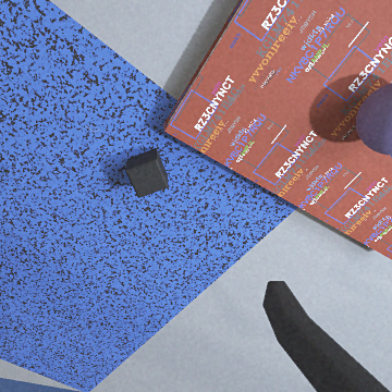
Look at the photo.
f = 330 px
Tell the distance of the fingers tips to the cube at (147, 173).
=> 118 mm away.
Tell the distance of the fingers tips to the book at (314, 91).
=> 175 mm away.
